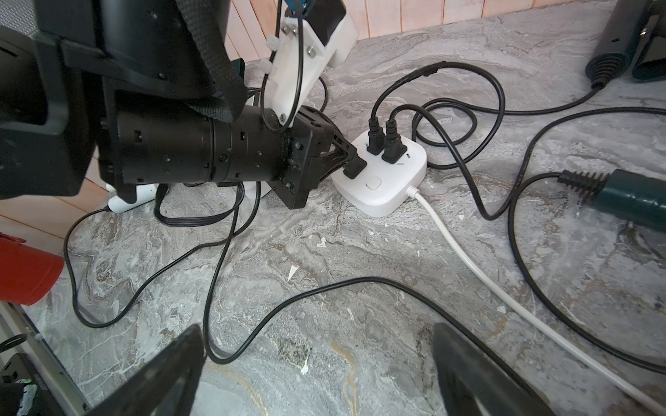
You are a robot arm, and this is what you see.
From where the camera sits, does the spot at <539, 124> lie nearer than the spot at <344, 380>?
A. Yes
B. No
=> B.
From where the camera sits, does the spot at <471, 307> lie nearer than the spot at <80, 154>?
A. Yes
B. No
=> B.
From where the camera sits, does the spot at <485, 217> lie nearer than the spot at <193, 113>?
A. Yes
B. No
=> B.
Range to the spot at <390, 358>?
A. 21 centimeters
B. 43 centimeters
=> A.
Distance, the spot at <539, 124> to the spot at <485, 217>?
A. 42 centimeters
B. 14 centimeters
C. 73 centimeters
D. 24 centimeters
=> B.
